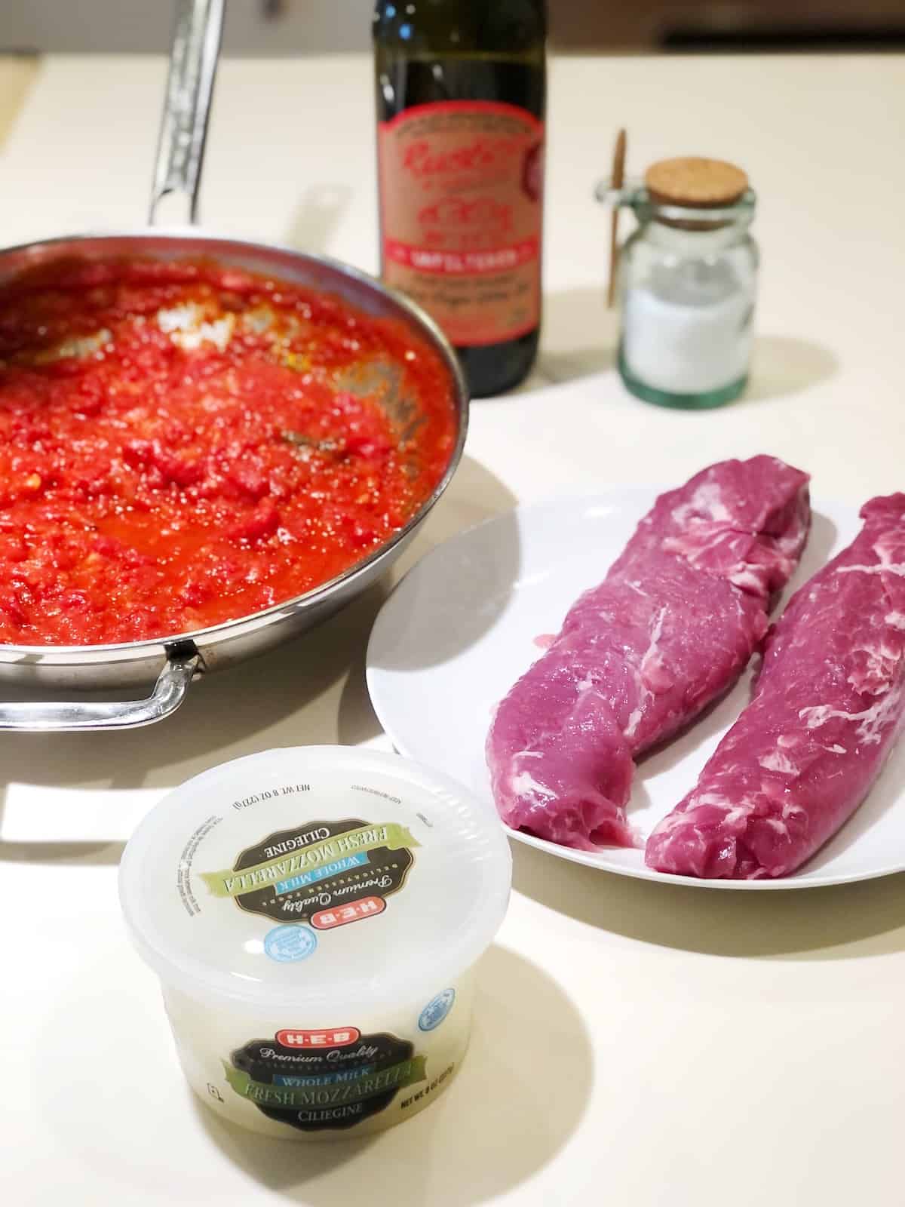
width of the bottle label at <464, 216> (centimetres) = 7
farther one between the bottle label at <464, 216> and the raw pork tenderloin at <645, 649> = bottle label
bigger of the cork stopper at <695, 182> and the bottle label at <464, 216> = bottle label
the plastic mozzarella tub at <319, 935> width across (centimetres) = 12
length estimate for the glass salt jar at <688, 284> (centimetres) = 11
